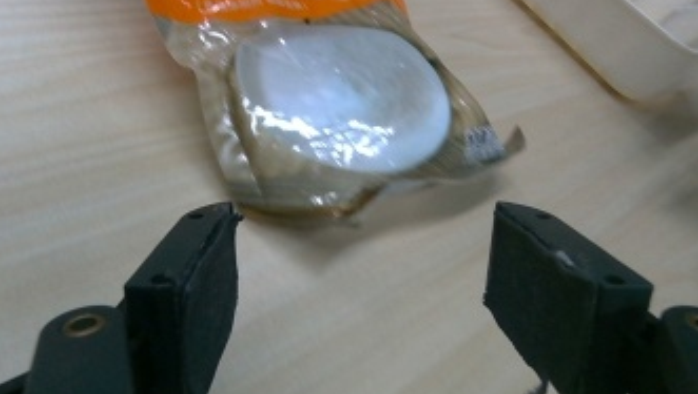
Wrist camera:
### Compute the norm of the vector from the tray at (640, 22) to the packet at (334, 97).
~0.254 meters.

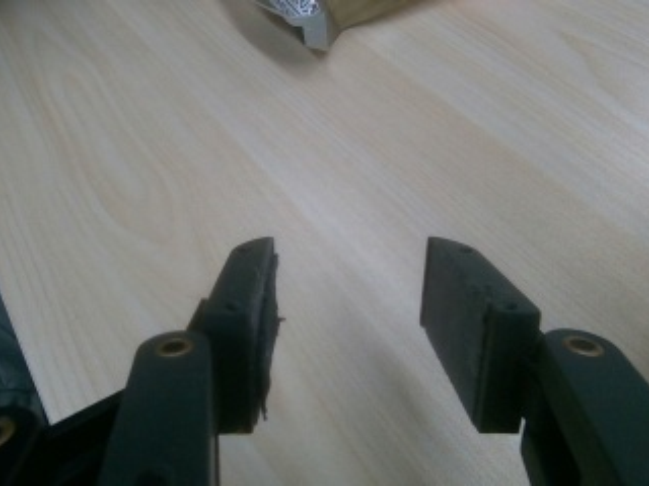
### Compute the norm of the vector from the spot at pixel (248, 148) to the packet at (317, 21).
~0.070 meters.

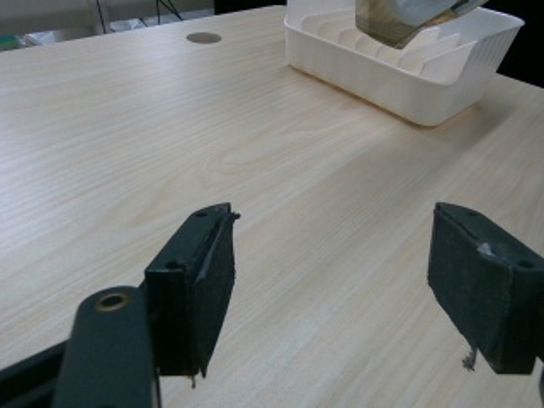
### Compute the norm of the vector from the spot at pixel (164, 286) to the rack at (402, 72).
~0.336 meters.

